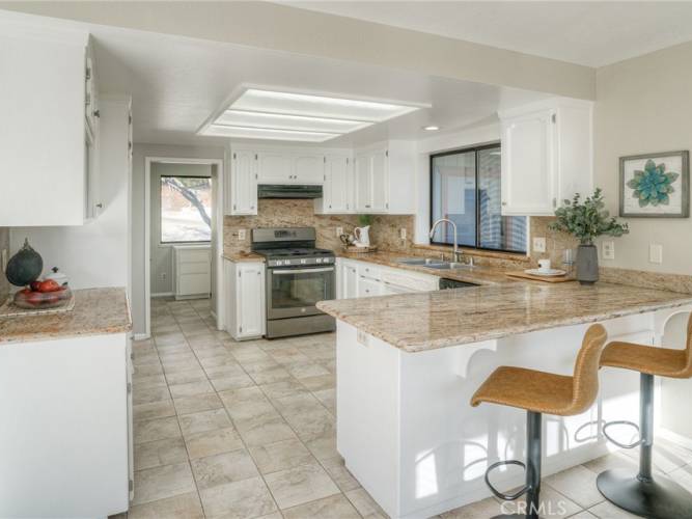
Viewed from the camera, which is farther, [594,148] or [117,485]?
[594,148]

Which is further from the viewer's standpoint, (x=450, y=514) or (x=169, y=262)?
(x=169, y=262)

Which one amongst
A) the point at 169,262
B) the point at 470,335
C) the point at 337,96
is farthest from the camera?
the point at 169,262

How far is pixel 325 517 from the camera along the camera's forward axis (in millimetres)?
2221

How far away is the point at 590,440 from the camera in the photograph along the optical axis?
8.81ft

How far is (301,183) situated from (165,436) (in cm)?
348

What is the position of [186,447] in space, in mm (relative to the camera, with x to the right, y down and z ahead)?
(-933, 1100, 2922)

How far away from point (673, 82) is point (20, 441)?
3.77m

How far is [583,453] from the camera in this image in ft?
8.75

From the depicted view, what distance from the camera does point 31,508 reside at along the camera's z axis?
2.02 metres

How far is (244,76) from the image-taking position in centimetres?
278

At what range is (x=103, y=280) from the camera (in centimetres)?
339

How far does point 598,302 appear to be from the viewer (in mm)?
2592

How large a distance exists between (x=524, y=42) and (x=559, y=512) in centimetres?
249

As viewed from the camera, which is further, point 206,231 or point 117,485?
point 206,231

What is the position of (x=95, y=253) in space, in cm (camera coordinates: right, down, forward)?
(-167, -4, 336)

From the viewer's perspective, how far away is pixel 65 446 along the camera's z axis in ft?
6.74

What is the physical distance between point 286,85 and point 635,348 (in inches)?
93.7

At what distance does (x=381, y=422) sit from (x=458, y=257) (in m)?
2.84

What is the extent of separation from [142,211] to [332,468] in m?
3.95

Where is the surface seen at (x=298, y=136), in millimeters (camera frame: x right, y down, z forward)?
(-453, -1170, 4734)

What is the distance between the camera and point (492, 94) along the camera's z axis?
3.20 m

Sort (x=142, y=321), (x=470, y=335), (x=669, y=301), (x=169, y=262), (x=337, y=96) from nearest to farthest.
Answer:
(x=470, y=335) < (x=669, y=301) < (x=337, y=96) < (x=142, y=321) < (x=169, y=262)
